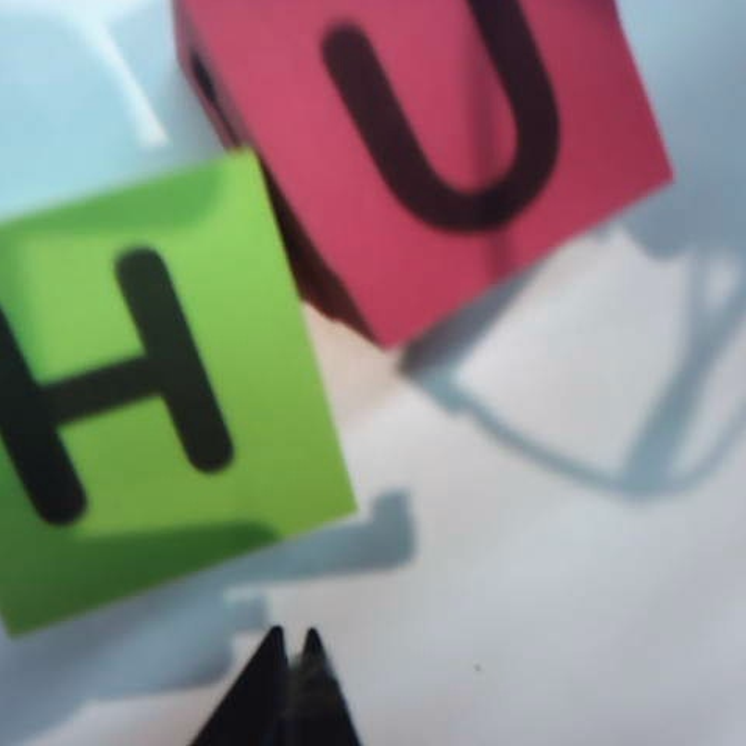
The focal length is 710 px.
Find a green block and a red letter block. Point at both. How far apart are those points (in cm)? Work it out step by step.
Green block: pixel (189, 481), depth ≈ 9.5 cm
Red letter block: pixel (439, 138), depth ≈ 9.2 cm
Difference across the image ≈ 5.6 cm
Depth difference = 9.5 - 9.2 = 0.3 cm
Straight-line distance = √(difference across the image² + depth difference²) = √(5.6² + 0.3²) = 5.6 cm
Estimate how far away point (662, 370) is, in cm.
16.7
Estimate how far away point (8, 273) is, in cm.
8.5
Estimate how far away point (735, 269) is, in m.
0.165
